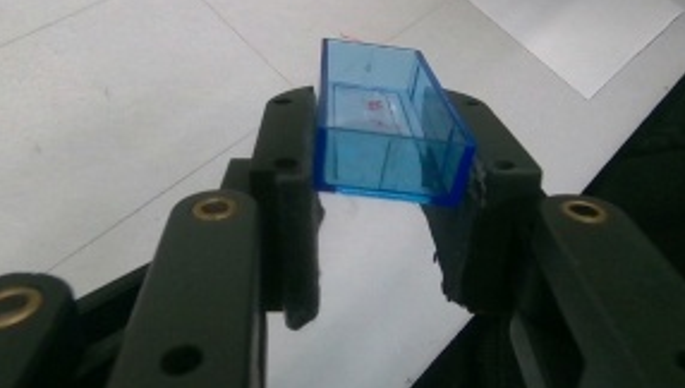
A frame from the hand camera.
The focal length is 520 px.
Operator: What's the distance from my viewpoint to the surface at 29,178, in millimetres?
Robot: 180 millimetres
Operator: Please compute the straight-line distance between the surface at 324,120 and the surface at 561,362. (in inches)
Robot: 2.2 inches
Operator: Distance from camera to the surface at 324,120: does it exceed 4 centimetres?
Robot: yes
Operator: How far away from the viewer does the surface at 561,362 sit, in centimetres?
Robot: 7.7 centimetres
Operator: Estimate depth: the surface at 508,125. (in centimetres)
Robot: 23.1 centimetres
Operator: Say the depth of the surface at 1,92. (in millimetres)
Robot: 192 millimetres
